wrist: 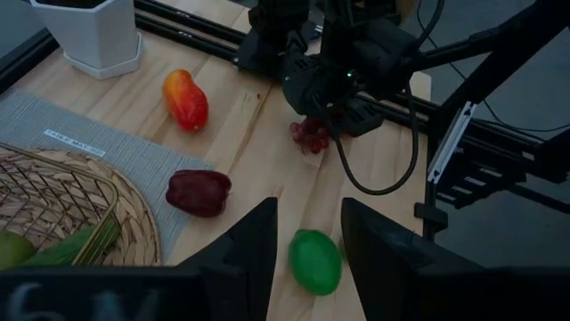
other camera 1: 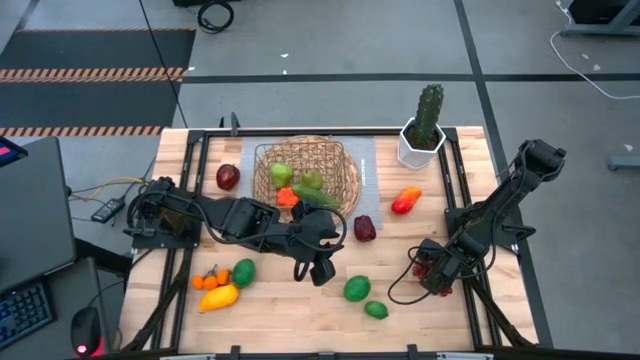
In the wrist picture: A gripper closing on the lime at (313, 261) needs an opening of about 7.0cm.
